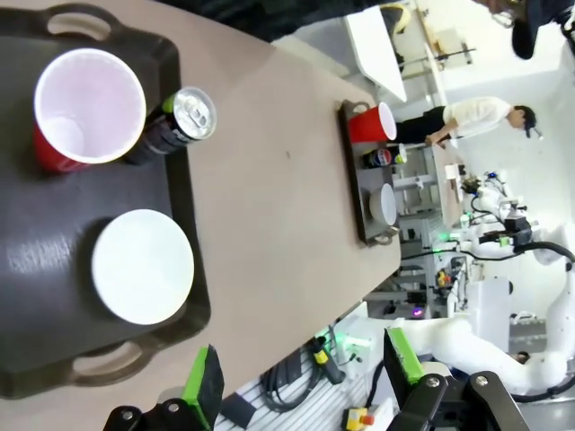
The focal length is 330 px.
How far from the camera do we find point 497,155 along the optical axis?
3412 millimetres

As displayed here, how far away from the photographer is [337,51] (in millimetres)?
2899

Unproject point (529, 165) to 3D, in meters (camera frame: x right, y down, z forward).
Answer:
(2.980, -0.673, 3.184)

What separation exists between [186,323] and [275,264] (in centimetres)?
20.5

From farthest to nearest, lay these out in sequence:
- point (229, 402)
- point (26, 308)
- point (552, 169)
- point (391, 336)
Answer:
point (552, 169) > point (229, 402) > point (26, 308) > point (391, 336)

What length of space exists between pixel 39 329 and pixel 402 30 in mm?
4440

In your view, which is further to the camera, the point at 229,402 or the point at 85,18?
the point at 229,402

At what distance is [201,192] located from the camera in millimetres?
434

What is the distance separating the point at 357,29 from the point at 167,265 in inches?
45.72

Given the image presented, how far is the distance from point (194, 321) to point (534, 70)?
14.450ft

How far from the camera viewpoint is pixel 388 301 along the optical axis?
2.740 m

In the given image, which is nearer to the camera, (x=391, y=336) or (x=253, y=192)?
(x=391, y=336)

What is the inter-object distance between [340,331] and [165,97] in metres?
0.855

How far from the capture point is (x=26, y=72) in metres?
0.238

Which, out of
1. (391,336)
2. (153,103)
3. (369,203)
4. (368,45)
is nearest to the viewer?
(391,336)

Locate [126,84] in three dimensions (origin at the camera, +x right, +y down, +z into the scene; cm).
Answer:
(-14.0, -11.8, 24.3)

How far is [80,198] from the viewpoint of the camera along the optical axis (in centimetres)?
29.3

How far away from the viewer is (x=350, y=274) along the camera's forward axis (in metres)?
0.767

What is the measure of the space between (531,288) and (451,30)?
134.25 inches

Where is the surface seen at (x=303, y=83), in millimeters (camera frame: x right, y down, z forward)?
(36, -307, 685)

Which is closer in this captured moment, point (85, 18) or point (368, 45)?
point (85, 18)

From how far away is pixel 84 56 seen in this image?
0.669ft

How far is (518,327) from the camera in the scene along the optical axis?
3.038 m
